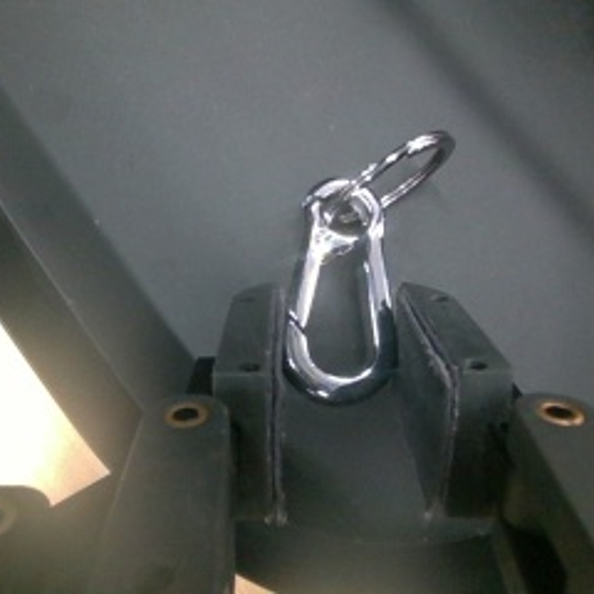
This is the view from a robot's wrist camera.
The image puts the carabiner at [332, 241] at a depth of 11 cm.
The true width of the carabiner at [332, 241] is 2 cm.
